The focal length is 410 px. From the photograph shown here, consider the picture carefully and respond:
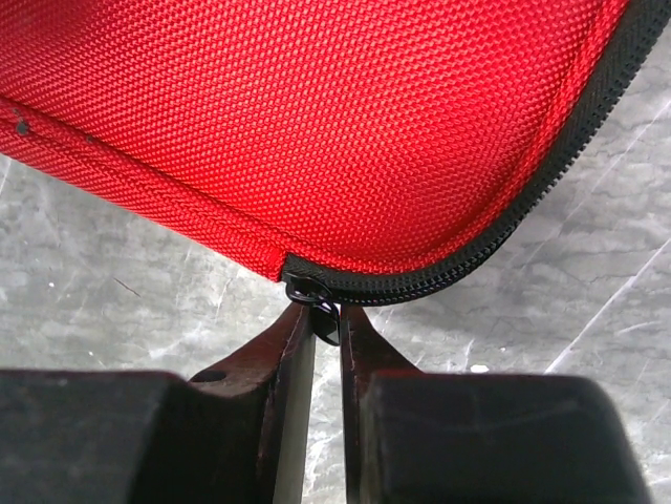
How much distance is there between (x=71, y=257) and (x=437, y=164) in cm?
21.3

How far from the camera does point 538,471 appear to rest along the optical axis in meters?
0.03

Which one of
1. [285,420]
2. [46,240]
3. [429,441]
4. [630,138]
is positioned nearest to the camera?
[429,441]

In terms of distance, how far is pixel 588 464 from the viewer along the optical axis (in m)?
0.03

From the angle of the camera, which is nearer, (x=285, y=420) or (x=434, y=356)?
(x=285, y=420)

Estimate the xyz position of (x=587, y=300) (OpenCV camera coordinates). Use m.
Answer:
(0.111, 0.023, 0.187)

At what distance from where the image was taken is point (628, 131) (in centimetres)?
16.7

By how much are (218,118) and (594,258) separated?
0.551 feet

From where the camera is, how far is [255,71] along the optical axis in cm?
9.5

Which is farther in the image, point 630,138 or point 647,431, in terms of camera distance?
point 647,431

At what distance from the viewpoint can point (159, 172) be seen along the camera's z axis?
110 mm

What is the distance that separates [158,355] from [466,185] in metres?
0.20

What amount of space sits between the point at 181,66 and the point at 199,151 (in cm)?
2.0

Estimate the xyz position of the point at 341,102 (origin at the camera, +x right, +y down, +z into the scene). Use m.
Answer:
(-0.001, -0.034, 0.095)

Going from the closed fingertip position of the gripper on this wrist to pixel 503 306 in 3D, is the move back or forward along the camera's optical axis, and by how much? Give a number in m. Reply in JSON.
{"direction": "forward", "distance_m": 0.044}

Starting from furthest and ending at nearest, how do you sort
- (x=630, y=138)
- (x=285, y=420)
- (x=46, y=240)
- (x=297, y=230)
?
1. (x=46, y=240)
2. (x=630, y=138)
3. (x=297, y=230)
4. (x=285, y=420)

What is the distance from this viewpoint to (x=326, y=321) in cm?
12.4

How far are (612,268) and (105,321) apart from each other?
0.26 m

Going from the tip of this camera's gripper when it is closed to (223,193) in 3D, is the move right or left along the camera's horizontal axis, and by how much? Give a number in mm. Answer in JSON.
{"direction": "left", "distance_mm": 26}

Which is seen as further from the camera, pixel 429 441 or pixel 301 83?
pixel 301 83

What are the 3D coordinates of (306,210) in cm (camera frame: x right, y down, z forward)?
(-0.9, -1.0, 10.4)

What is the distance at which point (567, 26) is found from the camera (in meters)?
0.09

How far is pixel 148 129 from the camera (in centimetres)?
10.4

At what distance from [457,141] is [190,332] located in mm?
182

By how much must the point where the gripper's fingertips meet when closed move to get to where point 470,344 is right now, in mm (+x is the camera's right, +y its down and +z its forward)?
(67, 28, 51)

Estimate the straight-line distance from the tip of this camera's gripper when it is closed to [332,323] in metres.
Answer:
0.03

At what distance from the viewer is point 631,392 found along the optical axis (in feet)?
0.64
